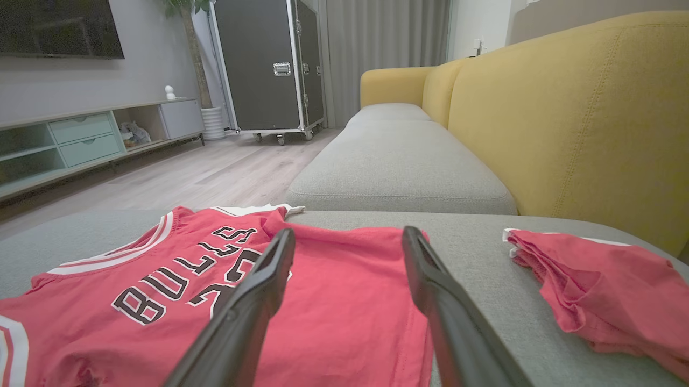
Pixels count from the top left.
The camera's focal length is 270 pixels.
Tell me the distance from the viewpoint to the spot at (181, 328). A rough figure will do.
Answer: approx. 0.2 meters
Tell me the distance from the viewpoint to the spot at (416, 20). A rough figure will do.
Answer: approx. 2.9 meters
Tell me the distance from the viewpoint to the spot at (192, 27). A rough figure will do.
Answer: approx. 2.7 meters
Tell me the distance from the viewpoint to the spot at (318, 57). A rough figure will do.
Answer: approx. 3.0 meters
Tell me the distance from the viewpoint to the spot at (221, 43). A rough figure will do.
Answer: approx. 2.3 meters
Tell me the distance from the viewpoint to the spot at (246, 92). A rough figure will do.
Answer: approx. 2.5 meters
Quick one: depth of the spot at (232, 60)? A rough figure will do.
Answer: approx. 2.4 meters
